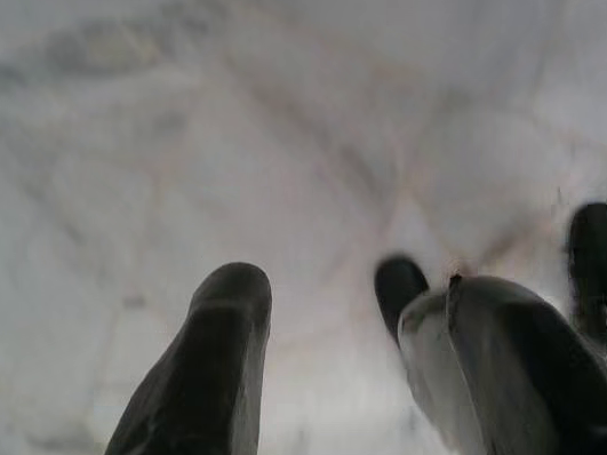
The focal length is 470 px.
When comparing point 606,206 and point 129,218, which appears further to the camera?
point 129,218

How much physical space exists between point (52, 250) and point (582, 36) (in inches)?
31.45

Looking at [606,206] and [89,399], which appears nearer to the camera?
[606,206]

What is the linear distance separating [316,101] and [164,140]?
222mm

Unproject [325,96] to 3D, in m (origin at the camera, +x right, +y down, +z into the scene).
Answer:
(0.030, -0.178, 0.632)

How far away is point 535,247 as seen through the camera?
1.997 feet

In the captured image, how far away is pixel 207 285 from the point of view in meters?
0.092

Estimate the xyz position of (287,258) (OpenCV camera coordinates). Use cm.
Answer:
(-2.2, 4.5, 64.4)

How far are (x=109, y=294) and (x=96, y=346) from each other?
8.2cm

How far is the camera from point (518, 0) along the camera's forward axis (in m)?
0.603

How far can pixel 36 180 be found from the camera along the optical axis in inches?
27.05

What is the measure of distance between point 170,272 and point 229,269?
0.594 meters

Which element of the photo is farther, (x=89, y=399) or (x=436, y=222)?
(x=89, y=399)

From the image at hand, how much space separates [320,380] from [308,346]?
0.051 meters

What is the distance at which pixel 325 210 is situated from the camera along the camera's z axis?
0.637 metres

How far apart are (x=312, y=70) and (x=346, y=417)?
1.598 feet

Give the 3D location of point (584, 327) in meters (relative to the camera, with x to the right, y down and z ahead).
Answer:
(0.359, 0.128, 0.569)

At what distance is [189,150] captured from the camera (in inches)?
25.80

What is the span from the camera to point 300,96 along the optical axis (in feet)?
2.086

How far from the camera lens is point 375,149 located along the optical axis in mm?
627

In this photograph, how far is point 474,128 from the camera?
0.612 m
